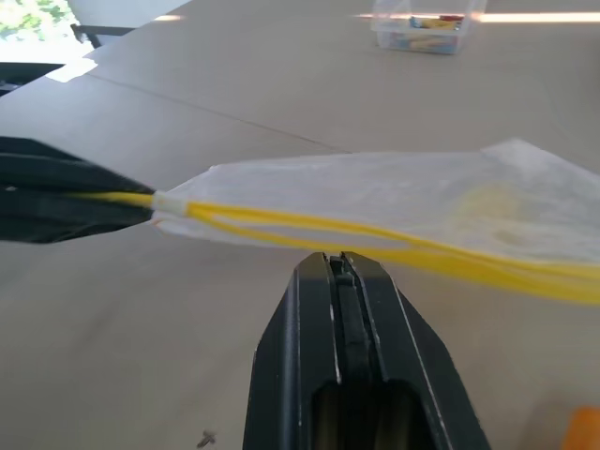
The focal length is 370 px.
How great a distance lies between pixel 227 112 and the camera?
0.38 meters

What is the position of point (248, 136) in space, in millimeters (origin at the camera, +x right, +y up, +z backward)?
(-44, 84, -344)

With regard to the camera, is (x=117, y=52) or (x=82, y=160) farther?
(x=117, y=52)

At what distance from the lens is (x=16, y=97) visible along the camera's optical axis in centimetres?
54.8

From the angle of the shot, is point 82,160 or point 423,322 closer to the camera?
point 423,322

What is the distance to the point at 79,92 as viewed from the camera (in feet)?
1.69

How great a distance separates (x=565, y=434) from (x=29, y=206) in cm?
21.8

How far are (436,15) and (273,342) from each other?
0.48 meters

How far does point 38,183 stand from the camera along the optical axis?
126 millimetres

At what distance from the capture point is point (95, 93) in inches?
19.67

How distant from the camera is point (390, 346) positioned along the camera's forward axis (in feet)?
0.20

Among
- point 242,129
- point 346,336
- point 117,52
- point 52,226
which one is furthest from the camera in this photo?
point 117,52

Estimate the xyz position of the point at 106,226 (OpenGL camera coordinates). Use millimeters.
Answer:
(-70, 0, -136)

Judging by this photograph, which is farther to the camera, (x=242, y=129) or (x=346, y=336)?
(x=242, y=129)

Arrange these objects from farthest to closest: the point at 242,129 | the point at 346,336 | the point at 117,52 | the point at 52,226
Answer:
1. the point at 117,52
2. the point at 242,129
3. the point at 52,226
4. the point at 346,336

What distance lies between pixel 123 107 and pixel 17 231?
0.37 m

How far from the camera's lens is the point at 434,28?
1.286 ft

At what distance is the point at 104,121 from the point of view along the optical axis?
43.1cm

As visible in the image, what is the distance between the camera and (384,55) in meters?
0.41

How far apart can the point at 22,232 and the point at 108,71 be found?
519mm

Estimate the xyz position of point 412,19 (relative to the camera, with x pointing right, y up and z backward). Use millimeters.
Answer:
(136, 241, -422)

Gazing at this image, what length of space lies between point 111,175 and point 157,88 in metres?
0.38

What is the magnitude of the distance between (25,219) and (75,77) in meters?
0.55
